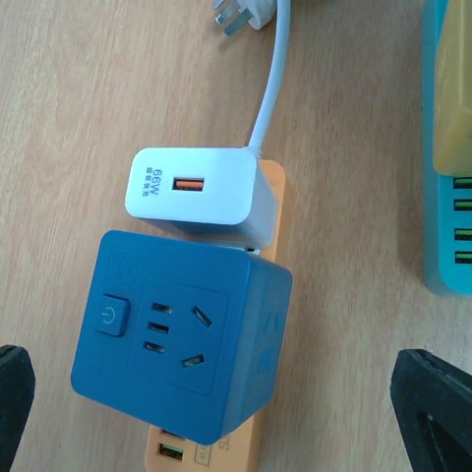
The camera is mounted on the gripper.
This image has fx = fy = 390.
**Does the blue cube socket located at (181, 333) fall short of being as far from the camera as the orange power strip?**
yes

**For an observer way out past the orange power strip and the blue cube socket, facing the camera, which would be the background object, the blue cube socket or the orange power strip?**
the blue cube socket

